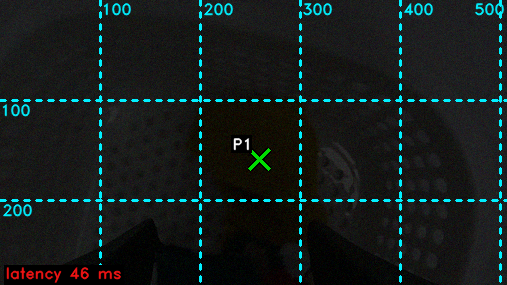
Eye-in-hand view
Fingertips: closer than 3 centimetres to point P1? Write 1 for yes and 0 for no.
0
